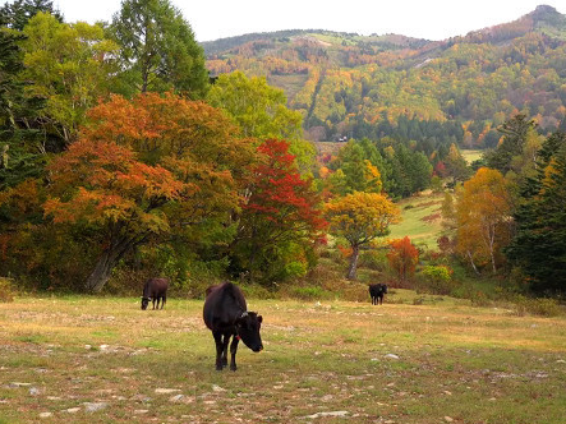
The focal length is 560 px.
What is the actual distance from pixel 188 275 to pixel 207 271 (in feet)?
9.22

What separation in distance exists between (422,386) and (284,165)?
31616mm

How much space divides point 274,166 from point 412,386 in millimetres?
31537

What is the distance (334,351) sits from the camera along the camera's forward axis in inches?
543

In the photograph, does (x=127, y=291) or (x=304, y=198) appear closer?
(x=127, y=291)

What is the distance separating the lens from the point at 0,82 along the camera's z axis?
30.8 meters

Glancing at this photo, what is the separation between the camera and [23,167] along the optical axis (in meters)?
30.9

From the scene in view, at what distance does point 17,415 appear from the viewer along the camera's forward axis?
7088mm

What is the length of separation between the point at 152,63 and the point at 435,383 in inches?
1530

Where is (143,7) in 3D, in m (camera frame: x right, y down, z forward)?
(-10.94, -16.09, 43.34)

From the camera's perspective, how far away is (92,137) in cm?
3006

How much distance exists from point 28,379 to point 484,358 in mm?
10188

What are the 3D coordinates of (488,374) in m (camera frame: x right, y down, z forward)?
(4.19, 3.33, 11.51)

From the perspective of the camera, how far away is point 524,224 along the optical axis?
54.1 meters

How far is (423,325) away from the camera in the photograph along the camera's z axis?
2147 cm

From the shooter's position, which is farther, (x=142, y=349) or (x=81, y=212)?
(x=81, y=212)

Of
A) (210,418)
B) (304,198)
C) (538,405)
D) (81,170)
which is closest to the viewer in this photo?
(210,418)

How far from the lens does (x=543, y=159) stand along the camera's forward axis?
67901 mm

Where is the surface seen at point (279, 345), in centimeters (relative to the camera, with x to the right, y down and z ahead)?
(-10, 347, 1447)

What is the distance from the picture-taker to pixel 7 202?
32561mm

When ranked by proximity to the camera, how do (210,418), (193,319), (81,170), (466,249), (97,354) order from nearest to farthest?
1. (210,418)
2. (97,354)
3. (193,319)
4. (81,170)
5. (466,249)

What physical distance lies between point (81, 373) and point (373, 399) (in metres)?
5.19
